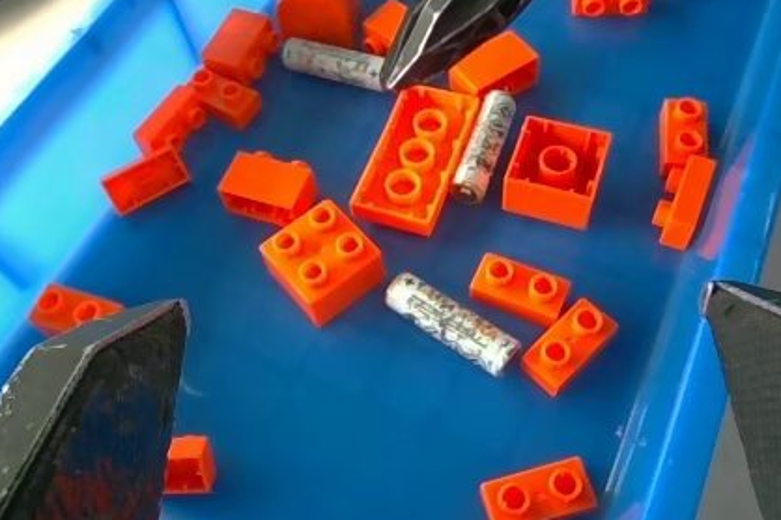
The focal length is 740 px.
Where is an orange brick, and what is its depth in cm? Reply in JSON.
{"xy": [326, 262], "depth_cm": 24.2}
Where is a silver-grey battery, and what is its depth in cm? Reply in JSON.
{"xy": [421, 302], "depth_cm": 23.6}
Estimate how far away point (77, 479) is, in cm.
6.6
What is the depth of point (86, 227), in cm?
26.6
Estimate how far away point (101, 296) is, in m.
0.255
